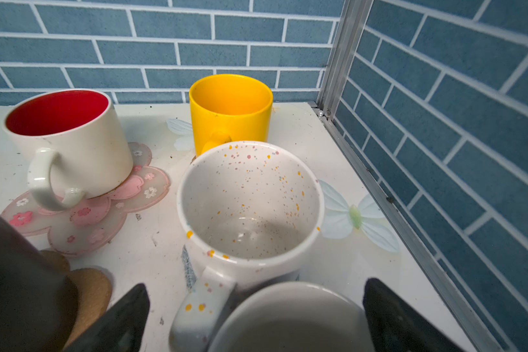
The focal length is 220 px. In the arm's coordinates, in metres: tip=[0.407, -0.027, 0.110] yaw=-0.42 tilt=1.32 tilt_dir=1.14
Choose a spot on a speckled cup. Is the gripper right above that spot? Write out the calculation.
Speckled cup: pixel (251, 210)
Where the gripper would land: (244, 346)
Offset right in the picture ≈ 0.002 m
Offset up in the picture ≈ 0.097 m
Picture right, in the arm's axes = (cos(yaw), sin(yaw)) = (cos(-0.42), sin(-0.42)) = (0.913, -0.408)
Picture up, in the arm's axes = (-sin(yaw), cos(yaw)) = (0.408, 0.913)
Move = offset right × picture right + offset up × picture up = 0.002 × (0.913, -0.408) + 0.097 × (0.408, 0.913) = (0.041, 0.088) m
New position = tip + move = (0.407, -0.027) + (0.041, 0.088) = (0.448, 0.061) m
Distance to move = √(0.041² + 0.088²) = 0.097 m
Lined up (within 0.02 m)? 0.097 ≥ 0.02, so no
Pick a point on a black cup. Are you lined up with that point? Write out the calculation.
Black cup: pixel (8, 302)
Where the gripper would land: (244, 346)
Offset right in the picture ≈ -0.122 m
Offset up in the picture ≈ 0.000 m
Picture right, in the arm's axes = (cos(yaw), sin(yaw)) = (cos(-0.42), sin(-0.42)) = (0.913, -0.408)
Picture up, in the arm's axes = (-sin(yaw), cos(yaw)) = (0.408, 0.913)
Move = offset right × picture right + offset up × picture up = -0.122 × (0.913, -0.408) + 0.000 × (0.408, 0.913) = (-0.111, 0.050) m
New position = tip + move = (0.407, -0.027) + (-0.111, 0.050) = (0.296, 0.023) m
Distance to move = √((-0.111)² + 0.050²) = 0.122 m
Lined up (within 0.02 m)? 0.122 ≥ 0.02, so no
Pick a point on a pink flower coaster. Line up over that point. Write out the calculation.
Pink flower coaster: pixel (81, 229)
Where the gripper would land: (244, 346)
Offset right in the picture ≈ -0.164 m
Offset up in the picture ≈ 0.083 m
Picture right, in the arm's axes = (cos(yaw), sin(yaw)) = (cos(-0.42), sin(-0.42)) = (0.913, -0.408)
Picture up, in the arm's axes = (-sin(yaw), cos(yaw)) = (0.408, 0.913)
Move = offset right × picture right + offset up × picture up = -0.164 × (0.913, -0.408) + 0.083 × (0.408, 0.913) = (-0.116, 0.143) m
New position = tip + move = (0.407, -0.027) + (-0.116, 0.143) = (0.291, 0.116) m
Distance to move = √((-0.116)² + 0.143²) = 0.184 m
Lined up to begin with (within 0.02 m)? 0.184 ≥ 0.02, so no
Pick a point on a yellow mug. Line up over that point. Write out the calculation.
Yellow mug: pixel (232, 100)
Where the gripper would land: (244, 346)
Offset right in the picture ≈ -0.024 m
Offset up in the picture ≈ 0.199 m
Picture right, in the arm's axes = (cos(yaw), sin(yaw)) = (cos(-0.42), sin(-0.42)) = (0.913, -0.408)
Picture up, in the arm's axes = (-sin(yaw), cos(yaw)) = (0.408, 0.913)
Move = offset right × picture right + offset up × picture up = -0.024 × (0.913, -0.408) + 0.199 × (0.408, 0.913) = (0.059, 0.191) m
New position = tip + move = (0.407, -0.027) + (0.059, 0.191) = (0.466, 0.164) m
Distance to move = √(0.059² + 0.191²) = 0.200 m
Lined up to begin with (within 0.02 m)? 0.200 ≥ 0.02, so no
